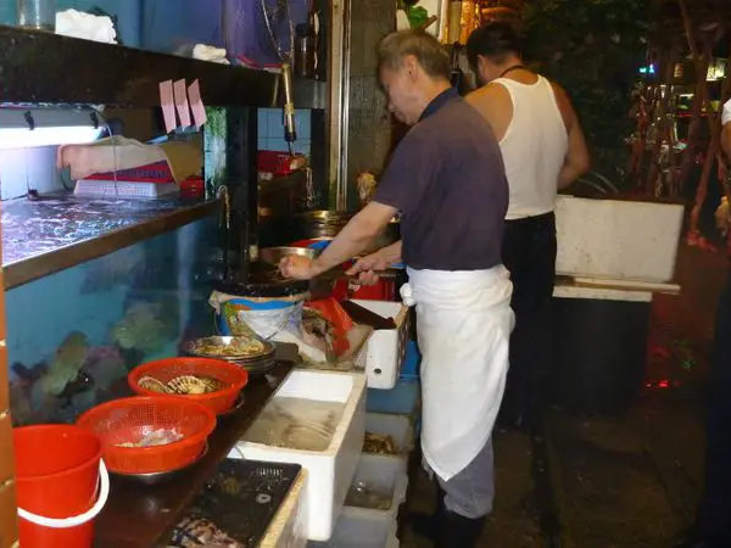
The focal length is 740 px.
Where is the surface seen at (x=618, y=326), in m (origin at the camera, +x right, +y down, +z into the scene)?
(1.52, 0.32, 4.53)

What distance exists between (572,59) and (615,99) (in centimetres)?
44

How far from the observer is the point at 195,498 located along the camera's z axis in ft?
6.63

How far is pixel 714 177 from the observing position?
10.9 m

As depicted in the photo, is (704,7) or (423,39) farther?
(704,7)

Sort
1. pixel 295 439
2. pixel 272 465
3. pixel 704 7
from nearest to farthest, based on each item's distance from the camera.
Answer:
pixel 272 465, pixel 295 439, pixel 704 7

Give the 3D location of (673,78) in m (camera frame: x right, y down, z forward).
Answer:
(3.60, -2.29, 8.79)

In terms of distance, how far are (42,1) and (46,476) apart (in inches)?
42.5

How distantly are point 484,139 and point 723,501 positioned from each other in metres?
1.67

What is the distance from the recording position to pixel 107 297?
8.52ft

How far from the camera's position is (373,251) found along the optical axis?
3.99 m

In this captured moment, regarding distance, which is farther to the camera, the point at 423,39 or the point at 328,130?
the point at 328,130

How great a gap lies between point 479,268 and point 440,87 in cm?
74

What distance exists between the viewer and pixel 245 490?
2.02m

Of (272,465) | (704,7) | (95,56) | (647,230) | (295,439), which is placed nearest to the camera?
(95,56)

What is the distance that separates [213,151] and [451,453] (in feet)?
5.25

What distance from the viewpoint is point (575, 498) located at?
362 centimetres

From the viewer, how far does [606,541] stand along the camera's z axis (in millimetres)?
3263

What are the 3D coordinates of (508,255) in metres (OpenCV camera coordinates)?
(0.76, -0.10, 3.97)

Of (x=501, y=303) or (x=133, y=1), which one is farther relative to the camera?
(x=501, y=303)

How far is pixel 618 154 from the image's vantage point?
5638 mm

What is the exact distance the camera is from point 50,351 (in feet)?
7.37

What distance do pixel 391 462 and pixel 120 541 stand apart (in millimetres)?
1697
